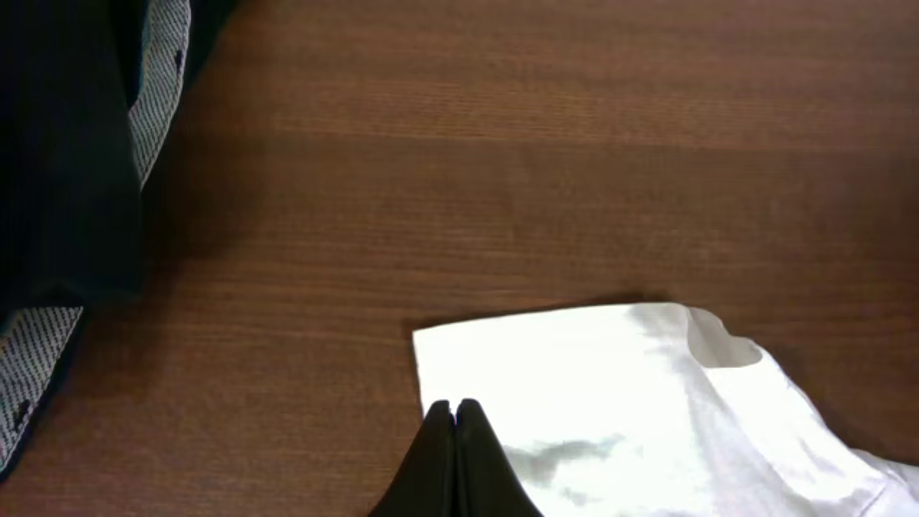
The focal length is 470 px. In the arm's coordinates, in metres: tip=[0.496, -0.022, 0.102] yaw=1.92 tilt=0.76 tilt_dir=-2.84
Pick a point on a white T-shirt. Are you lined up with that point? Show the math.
White T-shirt: pixel (655, 422)
Where the gripper would land, going straight down: (447, 413)
Gap right in the picture ≈ 0.089 m
Gap up in the picture ≈ -0.004 m
Picture right, in the arm's axes = (cos(yaw), sin(yaw)) = (cos(1.92), sin(1.92)) = (-0.342, 0.940)
Picture up, in the arm's axes = (-sin(yaw), cos(yaw)) = (-0.940, -0.342)
Move = gap right * picture right + gap up * picture up = 0.089 * (-0.342, 0.940) + (-0.004) * (-0.940, -0.342) = (-0.027, 0.085) m
New position = tip + move = (0.496, -0.022) + (-0.027, 0.085) = (0.469, 0.063) m
Distance to move = sqrt((-0.027)^2 + 0.085^2) = 0.089 m
Lined up (within 0.02 m)? 0.089 >= 0.02, so no
